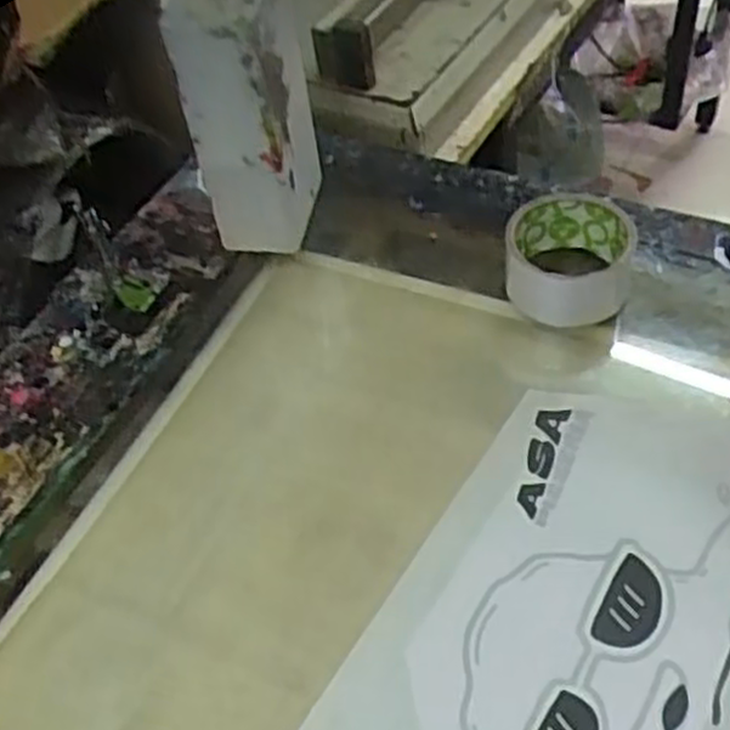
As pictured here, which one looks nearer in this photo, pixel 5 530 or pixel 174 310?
pixel 5 530

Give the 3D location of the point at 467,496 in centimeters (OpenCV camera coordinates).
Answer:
(6.2, 8.0, 53.7)

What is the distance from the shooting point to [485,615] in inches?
19.10

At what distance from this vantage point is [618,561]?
0.496m

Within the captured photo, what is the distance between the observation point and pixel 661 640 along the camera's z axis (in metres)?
0.463

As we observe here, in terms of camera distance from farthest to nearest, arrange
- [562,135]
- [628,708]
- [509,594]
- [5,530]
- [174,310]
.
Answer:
[562,135] > [174,310] > [5,530] > [509,594] > [628,708]

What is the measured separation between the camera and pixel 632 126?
1.778 metres

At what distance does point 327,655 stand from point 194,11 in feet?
1.254

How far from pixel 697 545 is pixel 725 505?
3.2 cm

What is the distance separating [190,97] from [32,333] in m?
0.205

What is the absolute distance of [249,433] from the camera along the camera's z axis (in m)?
0.618

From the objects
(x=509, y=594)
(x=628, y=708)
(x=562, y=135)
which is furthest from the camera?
(x=562, y=135)

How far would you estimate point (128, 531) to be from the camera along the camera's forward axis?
56.8 cm

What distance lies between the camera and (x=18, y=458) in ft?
1.897

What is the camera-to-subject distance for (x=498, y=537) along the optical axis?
51.3 cm

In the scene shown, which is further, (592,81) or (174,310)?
(592,81)

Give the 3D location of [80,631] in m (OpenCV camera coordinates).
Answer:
(-0.169, 0.158, 0.532)

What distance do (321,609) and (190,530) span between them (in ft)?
0.330

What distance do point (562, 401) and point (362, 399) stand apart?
0.146m

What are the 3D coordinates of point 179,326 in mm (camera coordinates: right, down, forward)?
(-134, -28, 651)

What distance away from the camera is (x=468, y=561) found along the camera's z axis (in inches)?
19.87

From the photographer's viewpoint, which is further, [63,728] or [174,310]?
[174,310]

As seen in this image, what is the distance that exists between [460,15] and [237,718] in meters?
0.672
